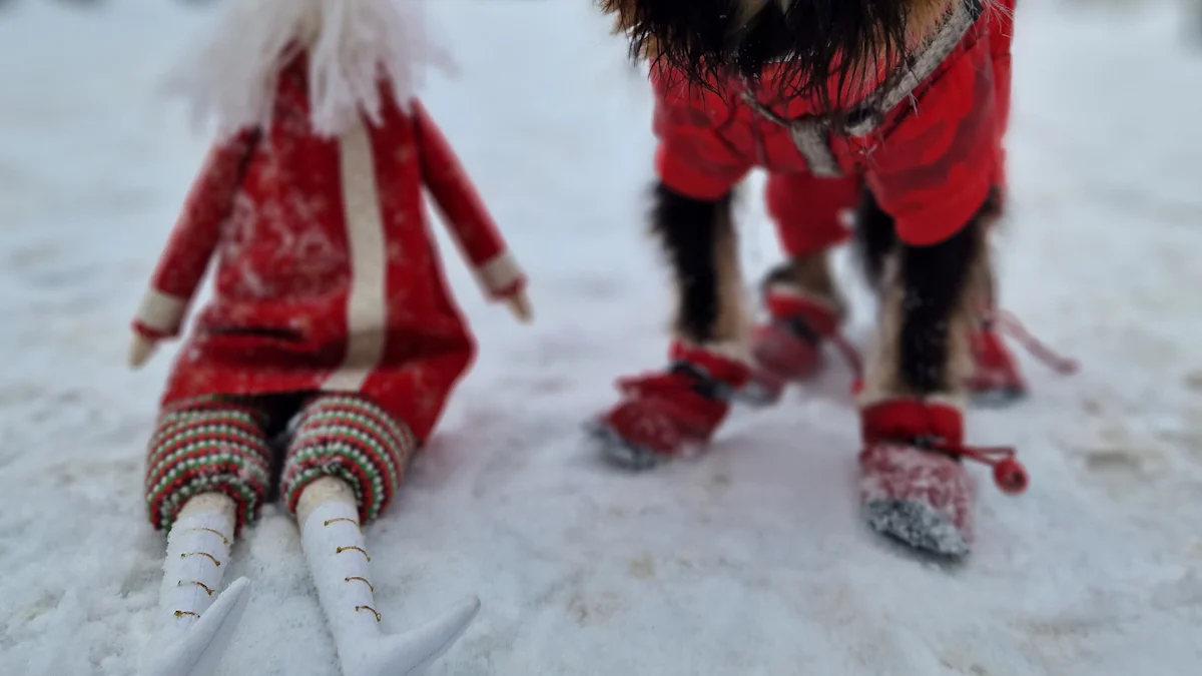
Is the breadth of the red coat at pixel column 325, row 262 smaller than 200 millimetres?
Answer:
yes
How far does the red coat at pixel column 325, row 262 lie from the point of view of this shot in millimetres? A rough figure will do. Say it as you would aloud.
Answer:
five hundred twelve millimetres
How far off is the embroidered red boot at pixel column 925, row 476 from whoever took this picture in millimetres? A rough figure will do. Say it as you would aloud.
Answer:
four hundred ninety-one millimetres
